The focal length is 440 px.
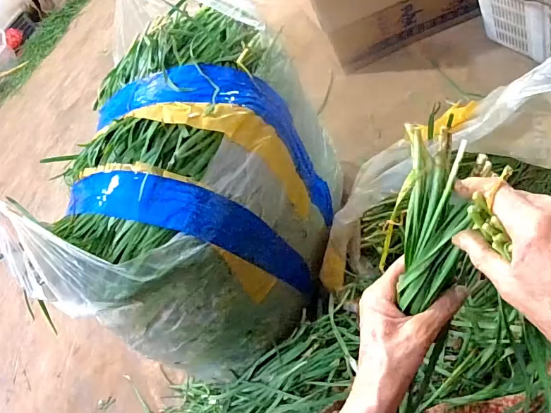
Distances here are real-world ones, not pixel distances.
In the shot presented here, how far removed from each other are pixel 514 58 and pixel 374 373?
106.1 cm

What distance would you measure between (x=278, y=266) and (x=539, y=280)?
485 millimetres

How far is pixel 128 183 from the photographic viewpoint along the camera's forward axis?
0.543 meters

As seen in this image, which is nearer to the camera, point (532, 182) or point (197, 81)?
point (197, 81)

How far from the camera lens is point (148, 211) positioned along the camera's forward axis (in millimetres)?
515

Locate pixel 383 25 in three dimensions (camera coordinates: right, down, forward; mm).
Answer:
(283, -522, 1136)

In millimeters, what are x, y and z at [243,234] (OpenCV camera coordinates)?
(-43, 36, 577)

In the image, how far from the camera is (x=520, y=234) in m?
0.220

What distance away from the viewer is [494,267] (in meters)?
0.248

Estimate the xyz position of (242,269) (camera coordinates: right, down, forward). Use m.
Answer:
(-0.045, 0.083, 0.578)

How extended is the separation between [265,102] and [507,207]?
0.405 m

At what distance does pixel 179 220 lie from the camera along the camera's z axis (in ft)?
1.684

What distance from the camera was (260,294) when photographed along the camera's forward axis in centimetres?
64.2

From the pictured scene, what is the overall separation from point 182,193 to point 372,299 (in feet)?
0.940

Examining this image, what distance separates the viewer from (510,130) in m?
0.750

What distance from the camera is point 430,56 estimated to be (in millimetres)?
1121

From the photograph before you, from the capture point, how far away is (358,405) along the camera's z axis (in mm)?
309

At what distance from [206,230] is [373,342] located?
0.893 feet

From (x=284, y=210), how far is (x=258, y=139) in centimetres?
13.1
